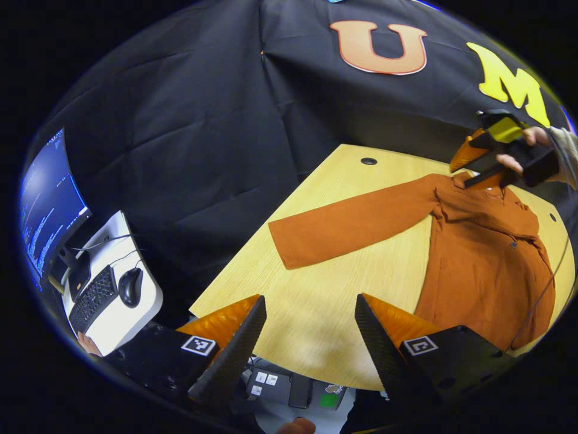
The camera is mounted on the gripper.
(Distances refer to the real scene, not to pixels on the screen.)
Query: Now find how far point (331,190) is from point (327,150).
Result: about 0.37 m
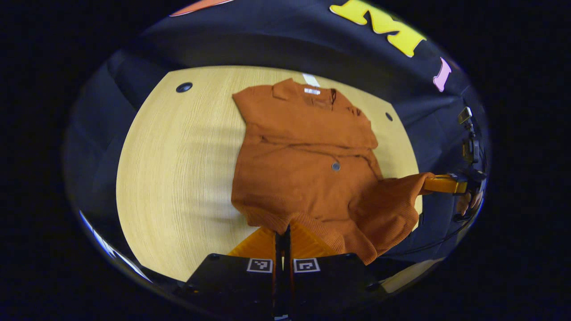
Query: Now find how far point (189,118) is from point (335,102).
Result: about 0.42 m
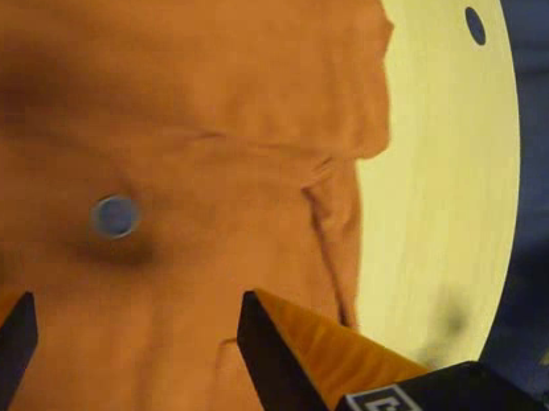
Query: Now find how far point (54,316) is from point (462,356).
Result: about 0.48 m
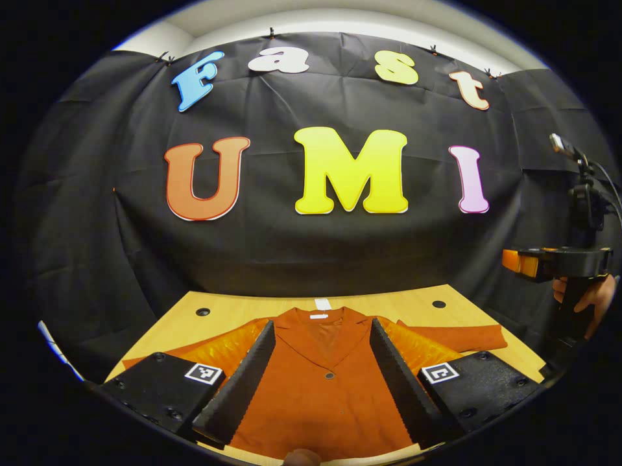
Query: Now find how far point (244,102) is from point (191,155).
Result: about 0.28 m
